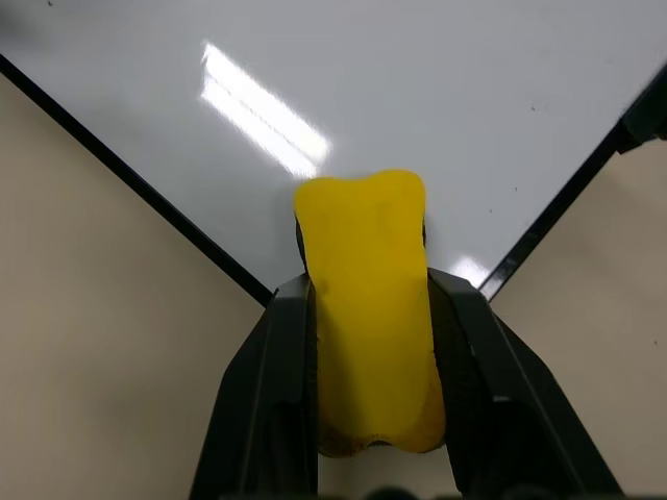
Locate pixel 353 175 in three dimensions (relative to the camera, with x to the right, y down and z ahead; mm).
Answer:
(7, -21, 114)

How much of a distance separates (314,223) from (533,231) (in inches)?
2.32

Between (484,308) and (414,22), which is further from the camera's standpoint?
(414,22)

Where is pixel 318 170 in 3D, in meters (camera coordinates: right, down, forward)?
(-0.003, -0.022, 0.115)

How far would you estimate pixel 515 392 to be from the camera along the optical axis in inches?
2.45

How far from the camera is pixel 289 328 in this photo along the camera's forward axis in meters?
0.074

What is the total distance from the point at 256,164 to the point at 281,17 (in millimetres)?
43

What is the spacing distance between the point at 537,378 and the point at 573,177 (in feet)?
0.223

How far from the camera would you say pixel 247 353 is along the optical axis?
7.0 cm

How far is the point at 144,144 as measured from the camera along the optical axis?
0.113 m

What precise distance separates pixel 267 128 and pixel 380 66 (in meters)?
0.037

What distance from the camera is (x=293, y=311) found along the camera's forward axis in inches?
3.06

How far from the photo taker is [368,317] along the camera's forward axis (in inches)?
3.55

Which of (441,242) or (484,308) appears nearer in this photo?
(484,308)

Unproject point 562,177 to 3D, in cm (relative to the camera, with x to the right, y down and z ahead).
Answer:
(6.3, -1.9, 10.9)

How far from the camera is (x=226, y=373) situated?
68mm

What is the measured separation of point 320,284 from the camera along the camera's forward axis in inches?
3.69

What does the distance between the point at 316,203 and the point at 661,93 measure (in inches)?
3.75

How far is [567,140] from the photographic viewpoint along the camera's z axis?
0.360ft

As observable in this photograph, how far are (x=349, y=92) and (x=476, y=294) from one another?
0.068 meters
